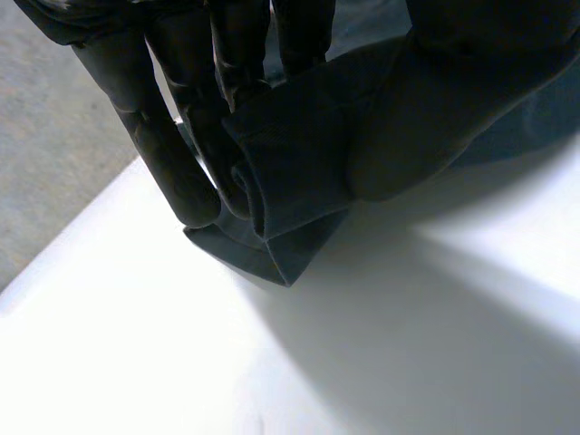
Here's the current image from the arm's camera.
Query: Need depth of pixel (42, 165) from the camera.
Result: 557 mm
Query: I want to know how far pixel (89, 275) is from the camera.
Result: 458 mm
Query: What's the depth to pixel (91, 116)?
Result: 568 mm
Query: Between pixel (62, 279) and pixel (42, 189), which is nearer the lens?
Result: pixel (62, 279)
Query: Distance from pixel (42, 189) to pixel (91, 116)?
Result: 142 mm
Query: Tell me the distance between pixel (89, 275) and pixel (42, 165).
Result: 229 mm
